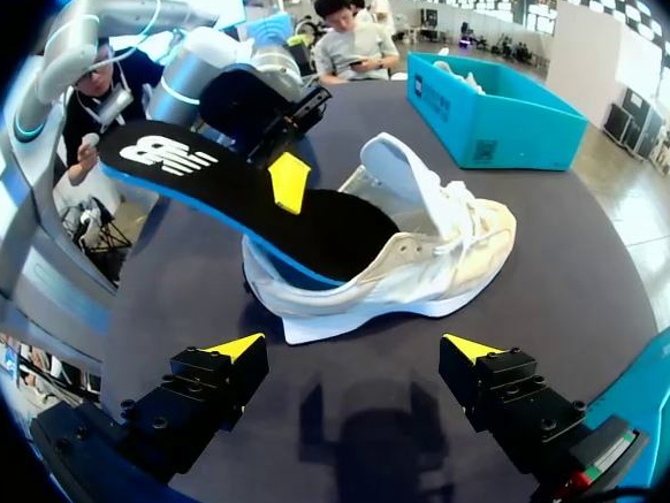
[request] the camera and point (327, 304) more than 9.7 cm apart? (Y/N)
[reply] Y
[request] Which one is less deep in the scene, point (412, 426) or point (195, 322)?
[reply] point (412, 426)
[request] Compared with point (448, 116), is point (274, 109) farther from the camera? (Y/N)
[reply] N
[request] Point (162, 215) or point (417, 266), farther from camera?
[reply] point (162, 215)
[request] Please determine how far apart point (412, 426) and point (162, 215) are.
[reply] 54.4 cm
[request] Distance from point (448, 116) to point (195, 322)?
[reply] 50.8 cm
[request] How far is point (274, 109) to point (327, 304)?
[reply] 17.8 cm
